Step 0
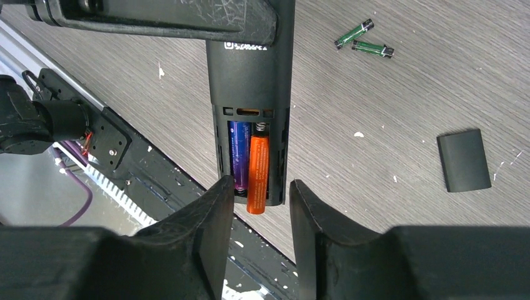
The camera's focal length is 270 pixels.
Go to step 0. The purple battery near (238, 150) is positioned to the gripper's left.
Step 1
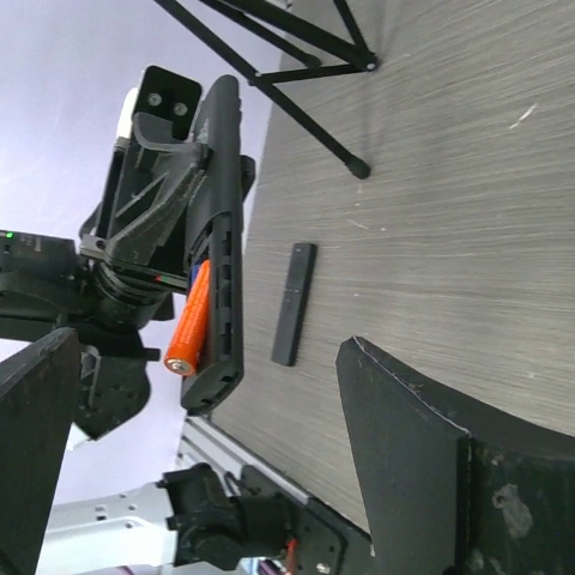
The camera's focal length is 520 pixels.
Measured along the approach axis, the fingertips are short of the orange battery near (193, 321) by 1.4 cm.
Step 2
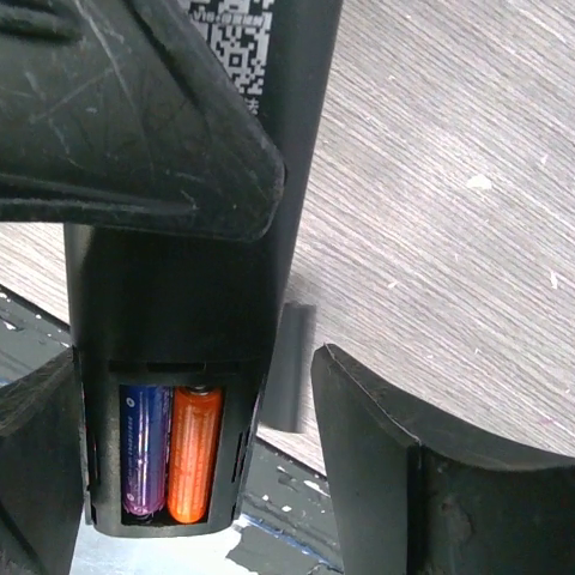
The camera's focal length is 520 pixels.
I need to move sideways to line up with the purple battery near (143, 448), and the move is 1.2 cm to the left.
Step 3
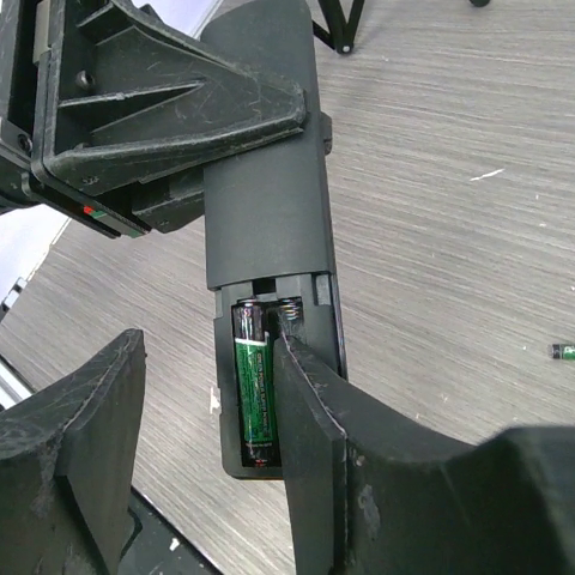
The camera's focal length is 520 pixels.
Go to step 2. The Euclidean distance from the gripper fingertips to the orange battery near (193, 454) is 4.6 cm.
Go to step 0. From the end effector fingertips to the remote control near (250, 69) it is 6.1 cm.
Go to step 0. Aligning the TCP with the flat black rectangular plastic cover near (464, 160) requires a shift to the right.
